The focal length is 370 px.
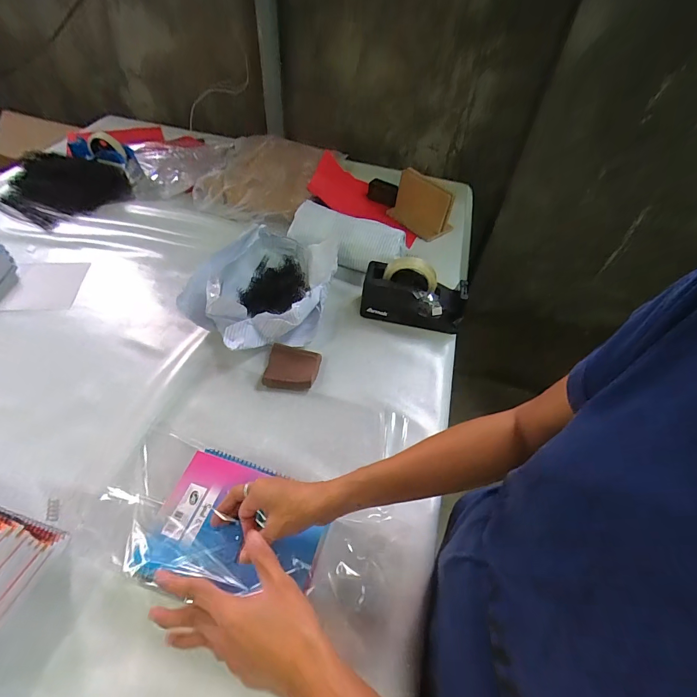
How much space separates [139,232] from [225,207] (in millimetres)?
217

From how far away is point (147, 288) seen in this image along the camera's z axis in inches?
31.83

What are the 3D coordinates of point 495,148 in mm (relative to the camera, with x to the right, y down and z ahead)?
(434, -590, 1080)

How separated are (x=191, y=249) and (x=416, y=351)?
1.898 feet

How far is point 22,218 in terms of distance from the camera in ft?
2.969

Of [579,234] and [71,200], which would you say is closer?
[71,200]

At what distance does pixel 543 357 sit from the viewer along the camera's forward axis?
1.741 metres

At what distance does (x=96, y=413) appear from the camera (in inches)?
23.68

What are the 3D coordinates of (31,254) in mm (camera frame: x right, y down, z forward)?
(-712, -211, 821)

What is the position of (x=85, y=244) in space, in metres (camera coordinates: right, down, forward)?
(-0.613, -0.241, 0.851)

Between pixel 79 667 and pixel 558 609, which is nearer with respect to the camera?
pixel 558 609

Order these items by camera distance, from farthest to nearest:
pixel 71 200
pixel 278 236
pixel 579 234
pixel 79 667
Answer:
pixel 579 234
pixel 71 200
pixel 278 236
pixel 79 667

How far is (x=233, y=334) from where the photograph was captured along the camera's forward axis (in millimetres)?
646

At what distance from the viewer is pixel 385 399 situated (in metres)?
0.641

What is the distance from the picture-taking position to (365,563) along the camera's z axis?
477 millimetres

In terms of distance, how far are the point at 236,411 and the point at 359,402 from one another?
20.8cm

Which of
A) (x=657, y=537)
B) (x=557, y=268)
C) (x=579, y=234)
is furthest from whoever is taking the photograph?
(x=557, y=268)

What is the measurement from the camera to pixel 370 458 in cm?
58.2

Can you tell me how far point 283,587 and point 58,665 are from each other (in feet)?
1.028

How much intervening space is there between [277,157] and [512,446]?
38.51 inches

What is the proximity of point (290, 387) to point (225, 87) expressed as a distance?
1201mm

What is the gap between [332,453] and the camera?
0.579 m

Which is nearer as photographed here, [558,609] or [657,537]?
[657,537]
